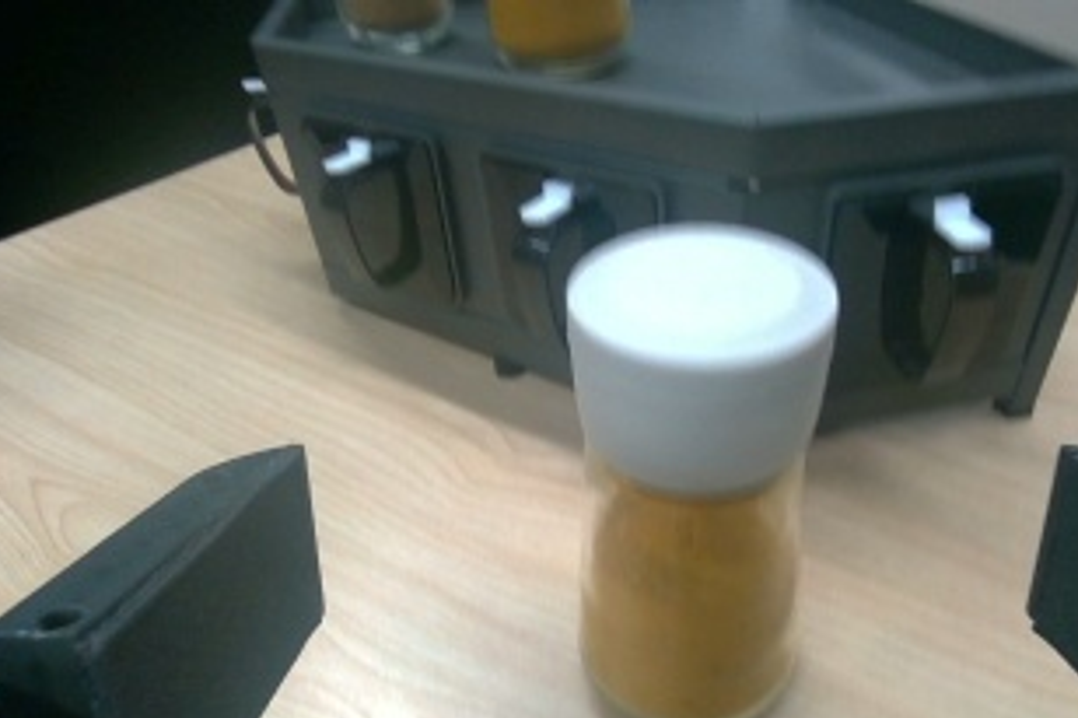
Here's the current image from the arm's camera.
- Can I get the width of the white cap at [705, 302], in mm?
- About 53 mm across.
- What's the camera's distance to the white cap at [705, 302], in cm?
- Approximately 16.2 cm.
